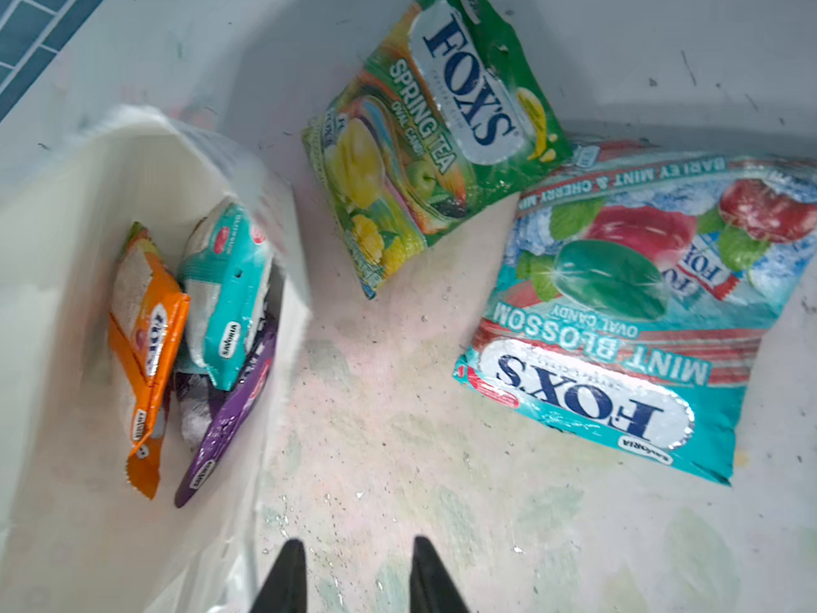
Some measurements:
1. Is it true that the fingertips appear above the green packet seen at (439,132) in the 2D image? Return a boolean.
False.
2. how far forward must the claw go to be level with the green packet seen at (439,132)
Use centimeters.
19.9 cm more.
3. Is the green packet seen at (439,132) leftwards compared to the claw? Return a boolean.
false
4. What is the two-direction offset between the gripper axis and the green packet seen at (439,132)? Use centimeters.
You'd move 5.4 cm to the right and 6.6 cm up.
